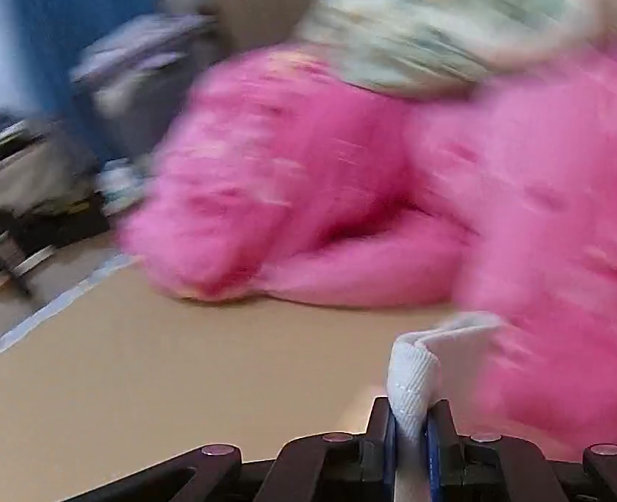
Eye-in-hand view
Q: I want to know how far the surface at <201, 45> is from the camera.
A: 1.880 m.
Q: how far is the surface at <454, 486> from the surface at <53, 420> in real life
A: 0.863 m.
Q: Of the surface at <225, 156> and the surface at <411, 309>, which one is farther from the camera?
A: The surface at <225, 156>.
Q: Work out how far the surface at <72, 258> is from the camera's viewpoint.
A: 1.769 m.
Q: Kindly provide the distance between the surface at <225, 156> and the surface at <112, 83>.
A: 1.173 m.
Q: Hey, which is nearer the camera, the surface at <112, 83> or the surface at <53, 420>?
A: The surface at <53, 420>.
